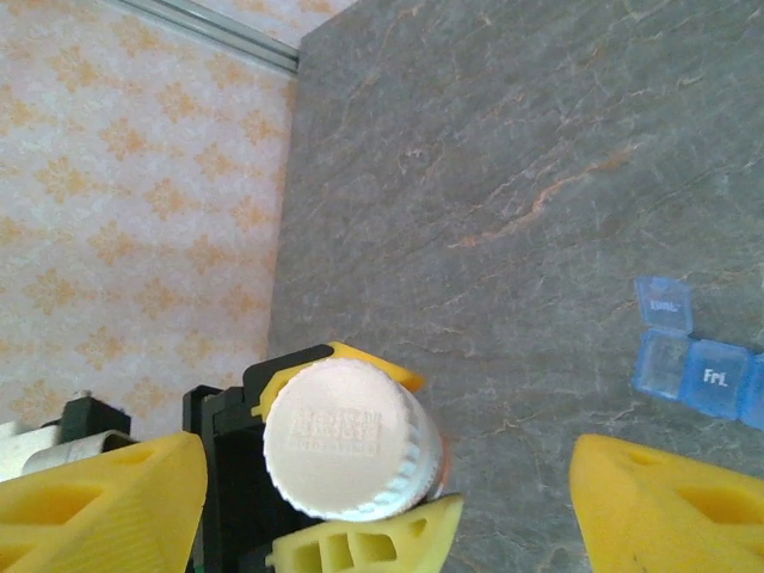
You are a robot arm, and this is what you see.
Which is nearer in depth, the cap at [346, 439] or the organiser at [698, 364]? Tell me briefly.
the cap
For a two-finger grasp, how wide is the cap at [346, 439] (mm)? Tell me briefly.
Best guess: 55mm.
